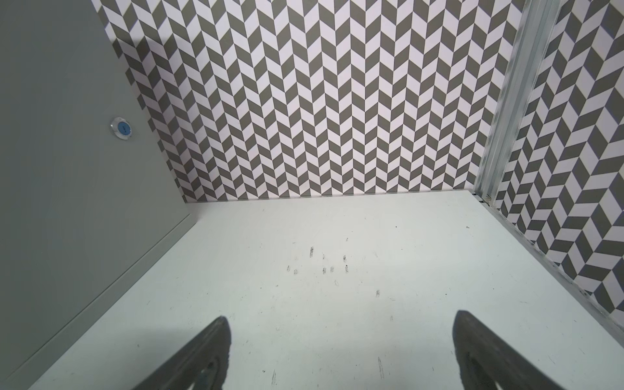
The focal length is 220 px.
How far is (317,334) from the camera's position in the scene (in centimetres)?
23.3

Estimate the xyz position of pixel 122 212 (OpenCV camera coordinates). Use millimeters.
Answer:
(-286, 6, 289)

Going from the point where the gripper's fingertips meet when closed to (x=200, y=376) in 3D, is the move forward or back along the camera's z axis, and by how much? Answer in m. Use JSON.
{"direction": "back", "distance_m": 0.020}

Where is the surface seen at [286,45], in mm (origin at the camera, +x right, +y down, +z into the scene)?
(-85, -259, 369)

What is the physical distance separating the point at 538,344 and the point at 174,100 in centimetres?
64.1

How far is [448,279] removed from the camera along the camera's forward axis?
0.286 meters

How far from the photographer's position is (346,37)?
0.363 metres

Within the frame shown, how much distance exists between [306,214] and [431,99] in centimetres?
31.4

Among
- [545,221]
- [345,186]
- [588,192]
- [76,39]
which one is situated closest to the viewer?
[76,39]

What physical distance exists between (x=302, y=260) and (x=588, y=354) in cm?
32.0

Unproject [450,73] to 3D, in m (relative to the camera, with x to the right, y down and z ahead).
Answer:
(0.202, -0.226, 0.389)

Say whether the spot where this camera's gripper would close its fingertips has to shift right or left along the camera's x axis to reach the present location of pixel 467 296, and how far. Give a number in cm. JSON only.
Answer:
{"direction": "right", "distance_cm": 15.8}

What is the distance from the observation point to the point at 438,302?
0.849 ft

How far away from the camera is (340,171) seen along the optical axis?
1.584 feet

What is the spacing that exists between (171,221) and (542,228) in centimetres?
62.3

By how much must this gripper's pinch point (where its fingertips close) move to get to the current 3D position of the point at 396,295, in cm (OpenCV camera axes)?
(7.4, 5.1, 17.5)

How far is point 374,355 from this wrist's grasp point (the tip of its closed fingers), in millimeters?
151

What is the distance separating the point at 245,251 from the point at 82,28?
0.309 meters

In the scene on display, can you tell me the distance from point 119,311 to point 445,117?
1.908 ft

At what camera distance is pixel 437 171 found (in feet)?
1.575

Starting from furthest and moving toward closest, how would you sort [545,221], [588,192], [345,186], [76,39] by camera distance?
[345,186] → [545,221] → [588,192] → [76,39]

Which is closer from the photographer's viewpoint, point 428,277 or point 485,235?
point 428,277

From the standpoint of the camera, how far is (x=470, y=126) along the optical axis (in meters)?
0.434

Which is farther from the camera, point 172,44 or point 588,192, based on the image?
point 172,44

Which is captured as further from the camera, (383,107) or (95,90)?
(383,107)

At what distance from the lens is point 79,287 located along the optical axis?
0.243 metres

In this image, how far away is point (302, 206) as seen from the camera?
17.78 inches
